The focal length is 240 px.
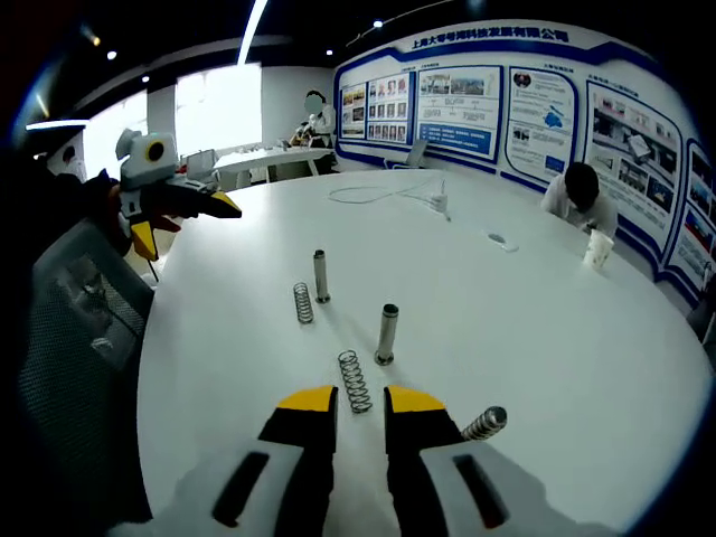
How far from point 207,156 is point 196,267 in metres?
3.383

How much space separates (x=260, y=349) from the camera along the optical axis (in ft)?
0.639

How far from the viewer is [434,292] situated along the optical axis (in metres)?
0.273

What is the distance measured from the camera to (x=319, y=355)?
7.71 inches

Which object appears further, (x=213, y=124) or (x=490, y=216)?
(x=213, y=124)

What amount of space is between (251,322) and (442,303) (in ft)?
0.690

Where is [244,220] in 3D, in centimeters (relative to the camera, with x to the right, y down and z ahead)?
(-25.5, -12.0, 45.6)

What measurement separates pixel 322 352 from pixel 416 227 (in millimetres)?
320

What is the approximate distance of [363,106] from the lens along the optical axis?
10.555 feet

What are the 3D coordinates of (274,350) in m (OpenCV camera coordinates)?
(-0.079, 0.068, 0.196)

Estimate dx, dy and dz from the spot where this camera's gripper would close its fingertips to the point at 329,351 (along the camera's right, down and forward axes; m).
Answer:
(-0.033, 0.005, 0.074)

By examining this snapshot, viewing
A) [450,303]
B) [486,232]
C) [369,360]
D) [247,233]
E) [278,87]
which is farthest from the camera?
[278,87]

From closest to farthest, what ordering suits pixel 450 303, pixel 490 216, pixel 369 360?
1. pixel 369 360
2. pixel 450 303
3. pixel 490 216

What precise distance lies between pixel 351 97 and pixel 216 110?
2.527 metres

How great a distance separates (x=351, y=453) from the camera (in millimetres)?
125

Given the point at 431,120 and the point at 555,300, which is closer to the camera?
the point at 555,300

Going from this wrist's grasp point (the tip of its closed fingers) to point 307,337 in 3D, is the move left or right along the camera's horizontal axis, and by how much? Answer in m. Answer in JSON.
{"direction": "left", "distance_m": 0.056}

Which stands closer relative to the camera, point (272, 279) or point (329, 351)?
point (329, 351)

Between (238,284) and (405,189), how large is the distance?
1.925ft

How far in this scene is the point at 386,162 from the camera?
9.623 feet

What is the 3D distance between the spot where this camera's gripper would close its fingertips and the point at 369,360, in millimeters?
68

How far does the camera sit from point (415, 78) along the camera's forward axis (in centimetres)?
212.5

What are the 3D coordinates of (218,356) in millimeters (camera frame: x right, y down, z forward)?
(-135, 75, 182)

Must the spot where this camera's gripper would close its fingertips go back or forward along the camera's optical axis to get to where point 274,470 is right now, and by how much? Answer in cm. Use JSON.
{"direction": "back", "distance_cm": 8.2}

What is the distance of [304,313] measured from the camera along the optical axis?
0.773 ft

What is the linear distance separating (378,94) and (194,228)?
3.612 metres

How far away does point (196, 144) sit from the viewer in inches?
118.10
